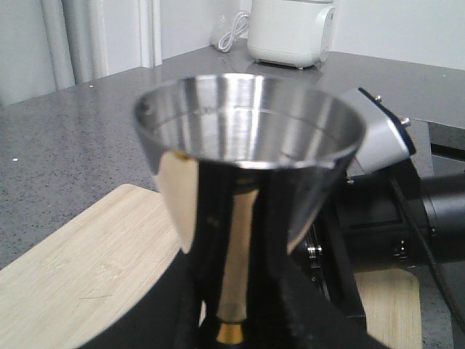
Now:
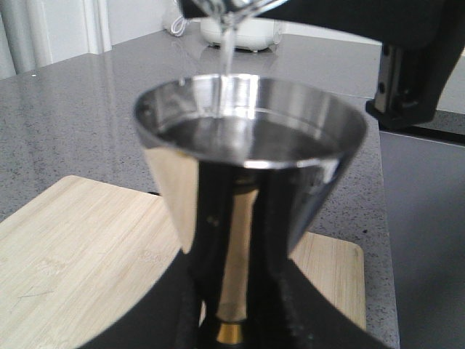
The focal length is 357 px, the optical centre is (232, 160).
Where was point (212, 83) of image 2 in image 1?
moved
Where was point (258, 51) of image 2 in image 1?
[303, 69]
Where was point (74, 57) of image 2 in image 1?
[128, 69]
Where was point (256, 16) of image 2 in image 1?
moved
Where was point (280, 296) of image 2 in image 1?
on the gripper
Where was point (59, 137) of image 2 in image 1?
[114, 146]
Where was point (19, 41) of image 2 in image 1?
[80, 54]
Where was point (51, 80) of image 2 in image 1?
[107, 91]
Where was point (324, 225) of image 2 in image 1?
hidden
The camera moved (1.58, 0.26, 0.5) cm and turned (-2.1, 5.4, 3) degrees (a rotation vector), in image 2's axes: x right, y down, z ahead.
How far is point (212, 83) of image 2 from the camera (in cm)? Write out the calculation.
In image 1: it moved, so can't triangulate
Estimated depth: about 10.8 cm
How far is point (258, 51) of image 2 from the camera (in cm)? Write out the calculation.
In image 1: (303, 69)
Lens distortion: small
Without the rotation = (303, 69) rotated by (2.1, -5.4, -3) degrees = (264, 54)
Parallax in x = 264 - 258 = 6 px, too small to triangulate
Estimated depth: about 95.7 cm
